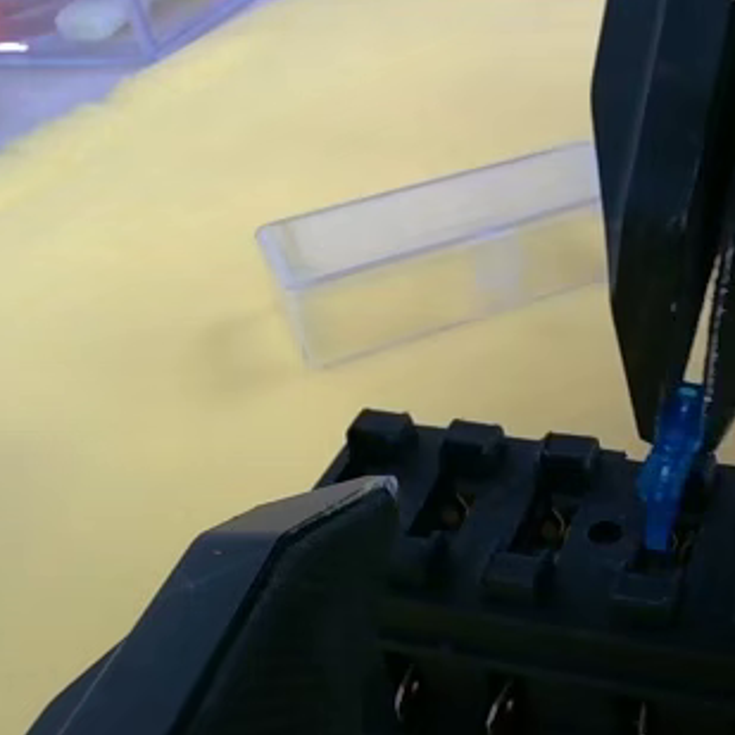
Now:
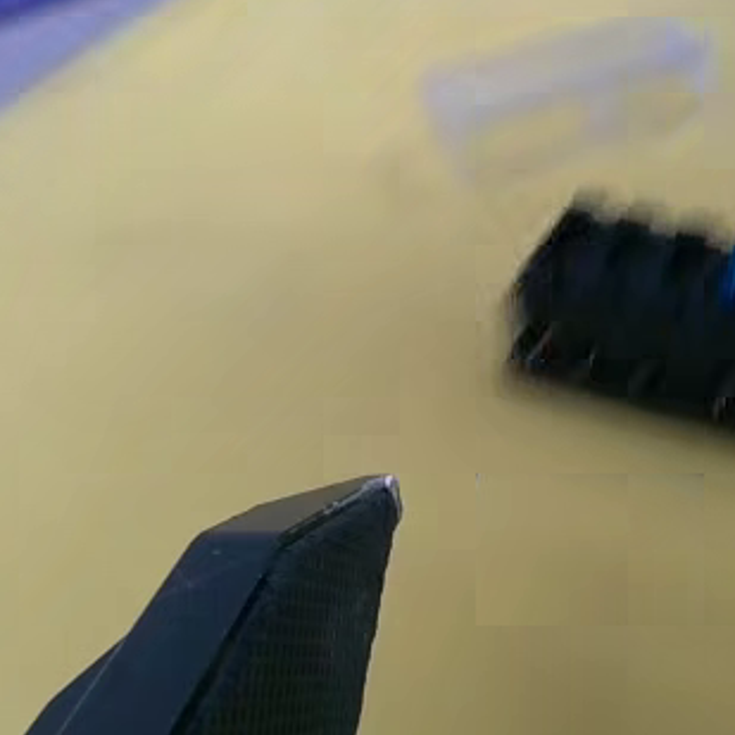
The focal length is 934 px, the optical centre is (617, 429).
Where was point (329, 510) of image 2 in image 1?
on the gripper
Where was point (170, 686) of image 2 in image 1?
on the gripper
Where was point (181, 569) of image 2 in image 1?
on the gripper
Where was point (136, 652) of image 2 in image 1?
on the gripper
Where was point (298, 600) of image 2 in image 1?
on the gripper
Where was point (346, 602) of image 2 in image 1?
on the gripper
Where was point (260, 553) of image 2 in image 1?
on the gripper
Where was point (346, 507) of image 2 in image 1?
on the gripper
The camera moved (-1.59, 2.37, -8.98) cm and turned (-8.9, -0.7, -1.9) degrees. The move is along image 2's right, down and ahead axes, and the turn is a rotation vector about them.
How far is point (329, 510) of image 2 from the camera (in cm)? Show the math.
In image 1: it moves with the camera, so can't triangulate
Depth ~ 8.5 cm
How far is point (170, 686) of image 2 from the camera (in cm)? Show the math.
In image 1: it moves with the camera, so can't triangulate
Depth ~ 6.0 cm
